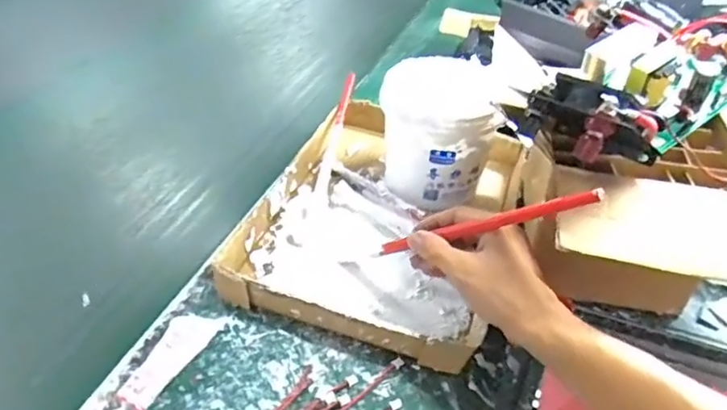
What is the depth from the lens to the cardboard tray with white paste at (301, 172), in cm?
59.3
